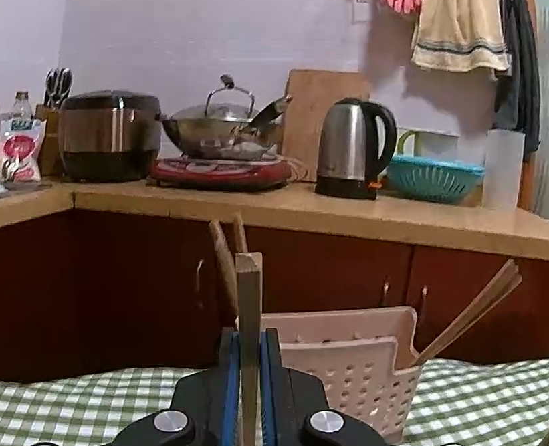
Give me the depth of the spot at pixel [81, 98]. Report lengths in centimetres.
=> I'd say 92.1 cm.
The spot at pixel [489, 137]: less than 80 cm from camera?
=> No
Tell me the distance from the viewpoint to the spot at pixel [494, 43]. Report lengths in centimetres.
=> Close to 101.6 cm.
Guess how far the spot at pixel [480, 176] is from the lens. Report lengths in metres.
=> Looks like 0.954 m.
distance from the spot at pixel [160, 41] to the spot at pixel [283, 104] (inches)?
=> It comes to 31.8 in.
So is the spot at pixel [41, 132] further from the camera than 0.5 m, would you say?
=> Yes
